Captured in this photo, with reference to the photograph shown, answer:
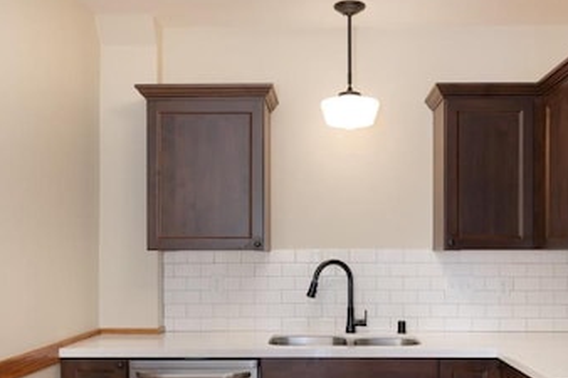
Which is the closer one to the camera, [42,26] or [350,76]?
[42,26]

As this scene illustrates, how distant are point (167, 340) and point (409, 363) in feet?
4.01

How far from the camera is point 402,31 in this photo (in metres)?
3.72

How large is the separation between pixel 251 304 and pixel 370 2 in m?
1.71

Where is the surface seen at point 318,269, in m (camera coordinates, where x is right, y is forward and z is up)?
(0.19, 3.43, -0.43)

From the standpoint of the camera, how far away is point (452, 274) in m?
3.56

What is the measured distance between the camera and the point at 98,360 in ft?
9.82

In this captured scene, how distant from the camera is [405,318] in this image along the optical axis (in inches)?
139

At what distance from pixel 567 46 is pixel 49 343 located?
10.2 feet

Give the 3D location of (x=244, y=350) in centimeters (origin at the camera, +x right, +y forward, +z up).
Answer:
(-18, 291, -74)

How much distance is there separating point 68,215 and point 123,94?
0.82 metres

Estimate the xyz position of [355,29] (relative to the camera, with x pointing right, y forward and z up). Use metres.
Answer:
(0.40, 3.70, 0.88)

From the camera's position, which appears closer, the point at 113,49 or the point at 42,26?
the point at 42,26

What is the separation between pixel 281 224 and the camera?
144 inches

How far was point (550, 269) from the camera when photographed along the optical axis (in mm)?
3507

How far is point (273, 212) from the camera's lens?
3.66 metres

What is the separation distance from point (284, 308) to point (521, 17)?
205cm

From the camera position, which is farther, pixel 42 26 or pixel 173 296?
pixel 173 296

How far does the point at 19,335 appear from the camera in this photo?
103 inches

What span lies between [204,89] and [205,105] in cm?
7

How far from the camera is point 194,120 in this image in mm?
3348
